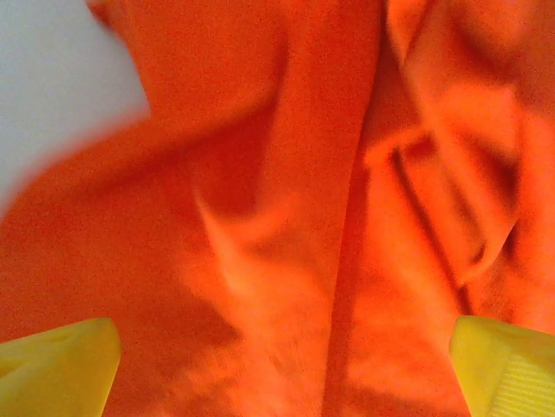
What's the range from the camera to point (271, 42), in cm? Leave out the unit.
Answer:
16.2
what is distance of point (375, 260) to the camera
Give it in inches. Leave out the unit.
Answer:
7.3
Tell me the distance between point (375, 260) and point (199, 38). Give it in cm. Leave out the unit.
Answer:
14.3
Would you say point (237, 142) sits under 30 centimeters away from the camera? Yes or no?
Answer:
yes
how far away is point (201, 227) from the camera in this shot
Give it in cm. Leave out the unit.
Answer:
17.3
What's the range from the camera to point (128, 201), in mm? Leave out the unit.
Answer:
170
